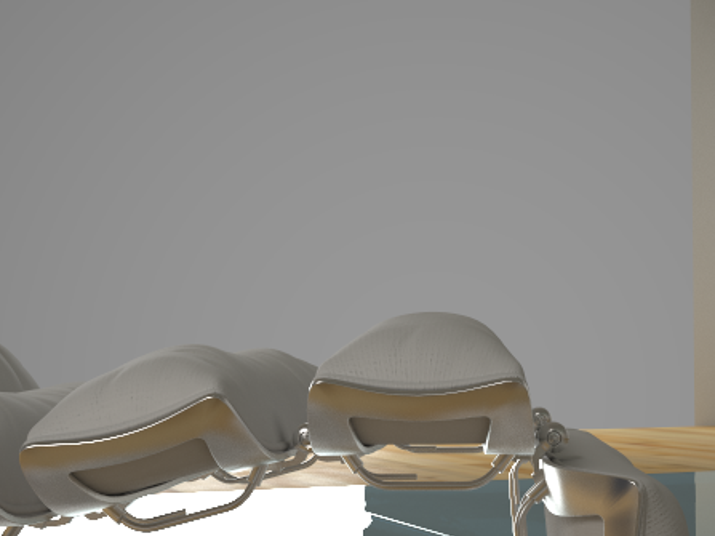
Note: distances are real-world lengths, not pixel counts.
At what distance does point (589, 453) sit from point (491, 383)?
0.75 feet

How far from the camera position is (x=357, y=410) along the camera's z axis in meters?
0.79

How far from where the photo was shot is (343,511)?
11.2 ft

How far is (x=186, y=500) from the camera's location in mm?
3750

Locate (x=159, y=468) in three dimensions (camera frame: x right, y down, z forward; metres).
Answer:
(-0.12, 0.12, 0.83)

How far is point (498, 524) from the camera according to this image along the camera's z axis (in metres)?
3.12

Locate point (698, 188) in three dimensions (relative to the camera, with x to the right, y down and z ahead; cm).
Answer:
(185, -43, 762)

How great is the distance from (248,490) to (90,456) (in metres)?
0.13

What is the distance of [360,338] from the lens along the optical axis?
827 millimetres

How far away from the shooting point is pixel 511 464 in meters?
4.88

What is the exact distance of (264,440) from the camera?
864 mm

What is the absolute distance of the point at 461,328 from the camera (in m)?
0.82

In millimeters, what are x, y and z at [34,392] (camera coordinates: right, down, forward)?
(-248, 96, 1102)

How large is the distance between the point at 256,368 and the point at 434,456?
4410 millimetres

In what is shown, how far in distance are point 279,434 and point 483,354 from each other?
0.18 meters

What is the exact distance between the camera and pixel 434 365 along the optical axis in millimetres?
794

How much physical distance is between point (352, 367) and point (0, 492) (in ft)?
0.76
